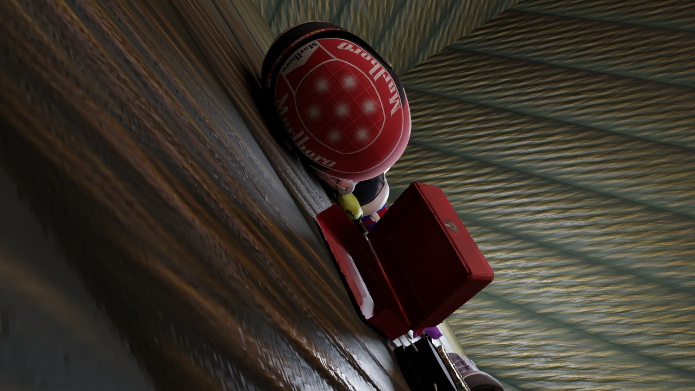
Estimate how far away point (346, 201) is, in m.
0.936
